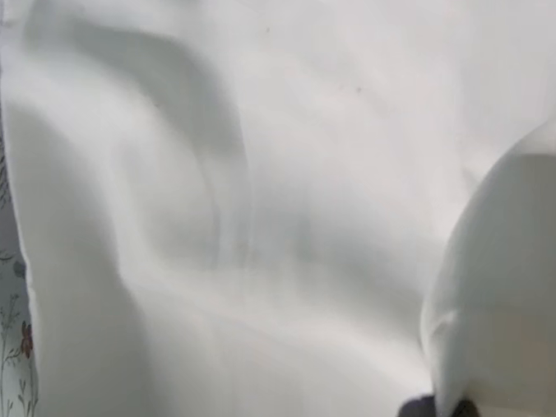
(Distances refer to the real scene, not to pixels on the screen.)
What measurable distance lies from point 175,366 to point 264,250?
0.073 metres

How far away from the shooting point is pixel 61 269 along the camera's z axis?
27.0 centimetres

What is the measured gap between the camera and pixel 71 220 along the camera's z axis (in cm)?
26.7

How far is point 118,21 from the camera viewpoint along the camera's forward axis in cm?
24.2

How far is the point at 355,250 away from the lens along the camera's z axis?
0.546ft

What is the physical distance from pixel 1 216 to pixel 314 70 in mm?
319

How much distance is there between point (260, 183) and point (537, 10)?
111 mm

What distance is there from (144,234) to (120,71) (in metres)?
0.060

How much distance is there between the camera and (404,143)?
15.3cm

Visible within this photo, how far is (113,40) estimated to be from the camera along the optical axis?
0.243m

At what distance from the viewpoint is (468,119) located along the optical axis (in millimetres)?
136

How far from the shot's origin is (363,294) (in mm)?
163

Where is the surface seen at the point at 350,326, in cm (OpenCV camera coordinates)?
(2.2, 3.1, 16.6)

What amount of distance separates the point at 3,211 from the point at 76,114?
0.209m

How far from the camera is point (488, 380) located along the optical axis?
0.113 m

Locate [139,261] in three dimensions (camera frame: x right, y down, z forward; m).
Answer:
(-0.050, 0.017, 0.251)

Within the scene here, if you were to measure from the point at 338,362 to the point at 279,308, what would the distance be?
0.025 meters

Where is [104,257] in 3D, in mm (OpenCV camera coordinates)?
(-66, 16, 266)
